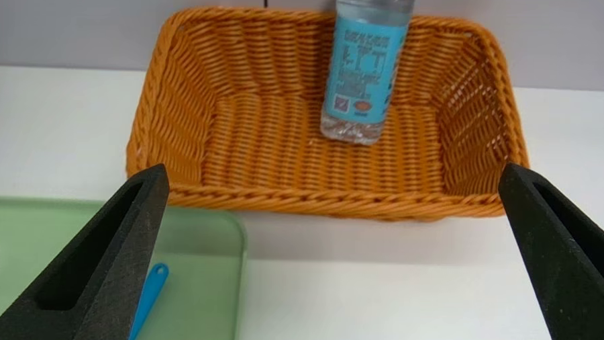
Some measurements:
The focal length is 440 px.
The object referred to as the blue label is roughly 8 centimeters long.
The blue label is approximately 5 centimeters in width.
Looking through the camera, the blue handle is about 34 centimeters away.
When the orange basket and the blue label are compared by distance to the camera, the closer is the blue label.
